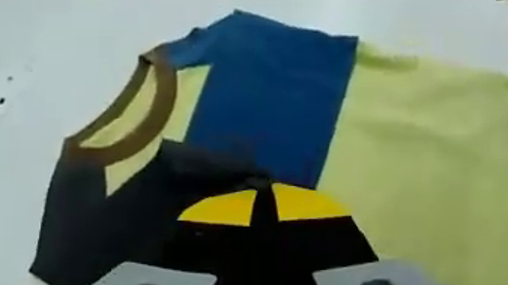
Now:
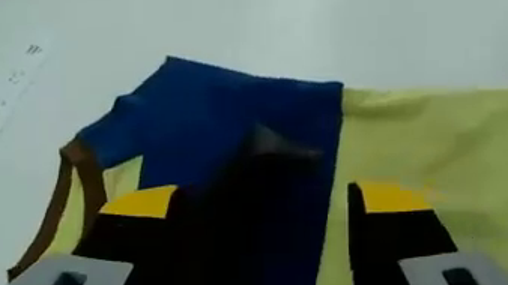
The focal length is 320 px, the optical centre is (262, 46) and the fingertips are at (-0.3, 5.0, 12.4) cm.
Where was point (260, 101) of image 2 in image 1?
[299, 42]
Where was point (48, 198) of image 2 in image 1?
[121, 87]
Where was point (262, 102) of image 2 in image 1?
[300, 43]
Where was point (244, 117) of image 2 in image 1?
[288, 49]
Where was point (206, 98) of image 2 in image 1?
[262, 36]
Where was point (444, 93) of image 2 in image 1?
[432, 60]
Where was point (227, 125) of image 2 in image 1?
[275, 52]
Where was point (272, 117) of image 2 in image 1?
[308, 51]
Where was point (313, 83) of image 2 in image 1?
[338, 35]
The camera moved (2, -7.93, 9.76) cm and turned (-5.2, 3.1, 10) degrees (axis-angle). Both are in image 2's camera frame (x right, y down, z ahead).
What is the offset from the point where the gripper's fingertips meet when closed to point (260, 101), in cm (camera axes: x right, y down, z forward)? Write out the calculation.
In image 1: (299, 42)
Lens distortion: small
With the camera's turn undone = (299, 42) rotated by (5.2, -3.1, -10) degrees = (278, 8)
Disparity in y = 8 − 101 = -93 px
Pixels from centre = 8 − 46 = -38 px
Depth = (focal length × move down − pixels from centre × move ahead) / disparity = (320 × (-7.93) − (-38) × 9.76) / (-93) = (-2537.6 − (-370.88)) / (-93) = -2166.72 / (-93) = 23.3 cm
Right of the camera = (x − centre x) × depth / focal length = (260 − 262) × 23.3 / 320 = -0.1 cm
Down from the camera = (y − centre y) × depth / focal length = (101 − 46) × 23.3 / 320 = 4.0 cm
Offset = (right, down, depth) − fingertips = (-0.1, 4.0, 23.3) − (-0.3, 5.0, 12.4) = (0.2, -1.0, 10.9) cm
Between the fingers? no
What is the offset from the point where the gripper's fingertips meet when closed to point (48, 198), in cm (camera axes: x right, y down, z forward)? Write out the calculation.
In image 1: (121, 87)
Lens distortion: too large to triangulate
Estimated depth ≈ 18.6 cm
Right of the camera ≈ -16.6 cm
Down from the camera ≈ 11.8 cm
Offset = (right, down, depth) − fingertips = (-16.6, 11.8, 18.6) − (-0.3, 5.0, 12.4) = (-16.3, 6.8, 6.2) cm
Between the fingers? no
